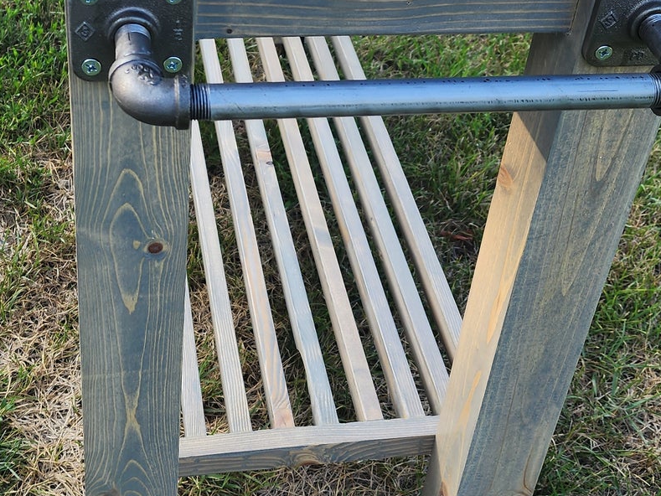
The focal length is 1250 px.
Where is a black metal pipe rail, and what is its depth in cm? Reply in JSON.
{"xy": [428, 95], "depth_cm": 80.6}
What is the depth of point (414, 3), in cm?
87.0
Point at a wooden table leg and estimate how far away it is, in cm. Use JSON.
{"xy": [131, 281], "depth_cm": 93.9}
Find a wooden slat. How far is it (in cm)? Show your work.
Position in the image: (249, 260)
Endpoints: (207, 41), (281, 425)
Apparent span = sqrt((281 - 207)^2 + (425 - 41)^2) = 391 px
Actual span ≈ 47.3 cm
Distance from the camera = focal length * actual span / apparent span = 1250 * 47.3 / 391 = 151.2 cm
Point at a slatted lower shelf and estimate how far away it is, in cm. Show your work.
Position in the image: (309, 283)
Endpoints: (290, 38), (322, 461)
Apparent span = sqrt((322 - 290)^2 + (461 - 38)^2) = 424 px
Actual span ≈ 52.8 cm
Distance from the camera = focal length * actual span / apparent span = 1250 * 52.8 / 424 = 155.7 cm
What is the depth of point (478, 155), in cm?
185.3
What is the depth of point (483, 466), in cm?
113.9
